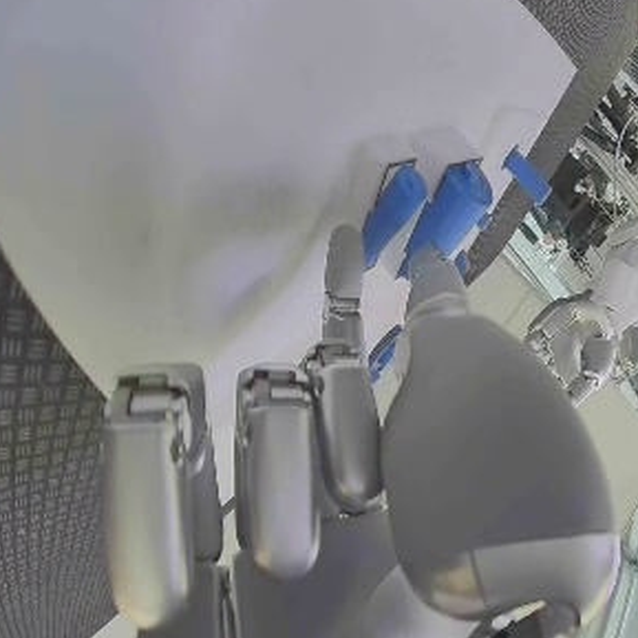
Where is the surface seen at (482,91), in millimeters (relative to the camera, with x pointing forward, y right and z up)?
(127, 83, 102)

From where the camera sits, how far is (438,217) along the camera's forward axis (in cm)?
13.4

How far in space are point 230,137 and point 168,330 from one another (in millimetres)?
59

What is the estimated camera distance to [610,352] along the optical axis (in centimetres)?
24.0

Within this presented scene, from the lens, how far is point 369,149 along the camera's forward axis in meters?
0.108

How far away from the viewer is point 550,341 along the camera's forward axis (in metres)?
0.304

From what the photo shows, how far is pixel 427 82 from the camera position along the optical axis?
0.336ft

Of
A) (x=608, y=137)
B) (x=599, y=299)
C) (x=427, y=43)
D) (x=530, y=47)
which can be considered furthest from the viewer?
(x=608, y=137)

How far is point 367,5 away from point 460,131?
9.9 cm

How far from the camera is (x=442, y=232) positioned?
0.452 ft

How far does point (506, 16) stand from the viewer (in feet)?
0.311

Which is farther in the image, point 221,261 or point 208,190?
point 221,261

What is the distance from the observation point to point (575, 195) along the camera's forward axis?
1.235 meters

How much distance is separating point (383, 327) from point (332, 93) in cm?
25.0

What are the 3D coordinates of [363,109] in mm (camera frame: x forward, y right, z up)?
(95, 13, 60)

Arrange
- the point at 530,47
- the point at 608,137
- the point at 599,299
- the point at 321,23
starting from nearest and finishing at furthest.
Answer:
1. the point at 321,23
2. the point at 530,47
3. the point at 599,299
4. the point at 608,137

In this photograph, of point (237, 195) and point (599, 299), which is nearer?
point (237, 195)

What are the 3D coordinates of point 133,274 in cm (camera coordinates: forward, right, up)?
(8.0, -5.5, 1.1)

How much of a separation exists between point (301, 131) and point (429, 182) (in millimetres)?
68

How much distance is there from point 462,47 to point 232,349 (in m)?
0.151

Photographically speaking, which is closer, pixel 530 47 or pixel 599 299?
pixel 530 47

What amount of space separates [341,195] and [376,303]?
134 millimetres

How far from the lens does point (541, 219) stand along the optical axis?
157.5 centimetres
